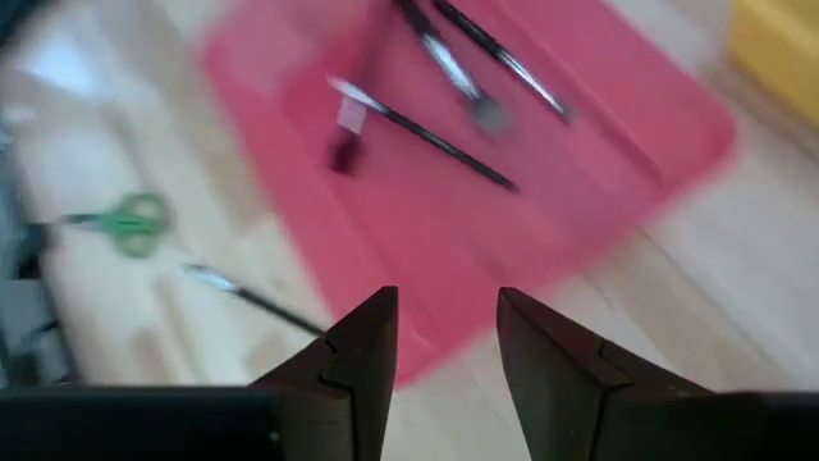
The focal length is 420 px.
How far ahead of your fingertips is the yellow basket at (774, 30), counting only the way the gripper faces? 95 mm
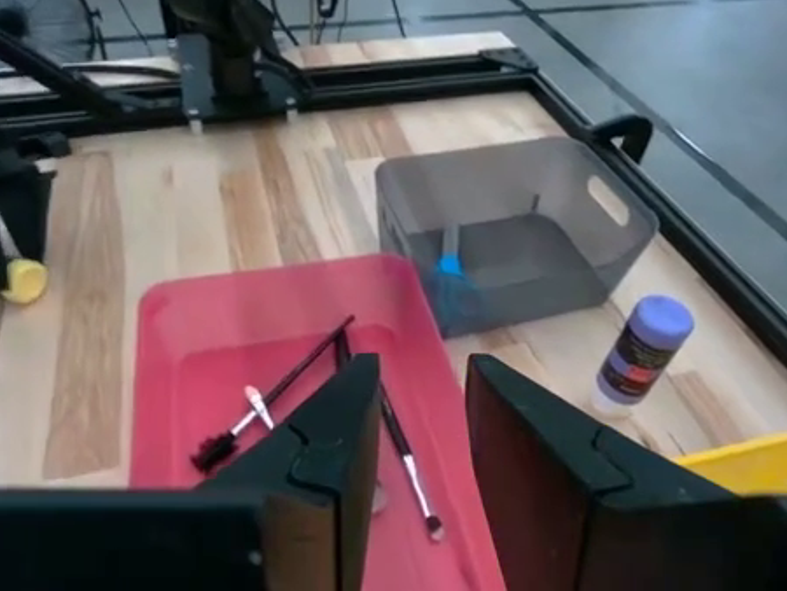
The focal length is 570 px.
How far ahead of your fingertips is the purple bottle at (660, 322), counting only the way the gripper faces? 208 mm
